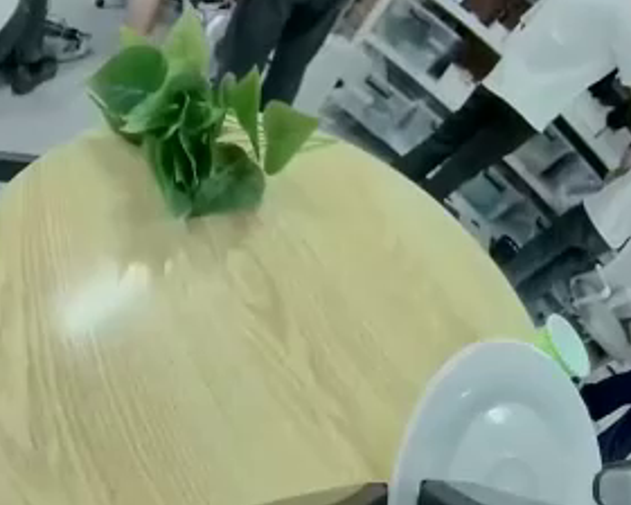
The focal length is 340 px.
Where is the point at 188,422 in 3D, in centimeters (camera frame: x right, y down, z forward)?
(-7.7, 9.4, 18.3)

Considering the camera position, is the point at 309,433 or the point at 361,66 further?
the point at 361,66

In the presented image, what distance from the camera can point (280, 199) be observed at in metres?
0.35

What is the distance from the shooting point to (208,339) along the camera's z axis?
22.2 cm

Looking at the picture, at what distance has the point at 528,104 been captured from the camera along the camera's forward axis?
111.2 cm

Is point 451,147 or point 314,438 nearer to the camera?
point 314,438

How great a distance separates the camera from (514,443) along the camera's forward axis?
0.11 meters

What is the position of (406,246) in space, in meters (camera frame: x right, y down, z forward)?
(0.106, -0.008, 0.393)

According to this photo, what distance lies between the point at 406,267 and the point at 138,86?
0.980ft

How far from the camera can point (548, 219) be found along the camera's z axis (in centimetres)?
185.5

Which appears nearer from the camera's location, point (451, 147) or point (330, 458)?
point (330, 458)

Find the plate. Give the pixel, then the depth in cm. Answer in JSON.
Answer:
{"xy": [490, 429], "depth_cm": 11.4}

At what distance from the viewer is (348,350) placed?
0.26 metres

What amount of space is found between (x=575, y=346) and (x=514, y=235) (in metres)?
2.04

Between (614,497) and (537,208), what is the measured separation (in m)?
2.20

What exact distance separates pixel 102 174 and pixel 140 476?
22.3 centimetres

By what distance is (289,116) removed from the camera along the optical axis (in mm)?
265

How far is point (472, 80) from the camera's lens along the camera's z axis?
5.889ft
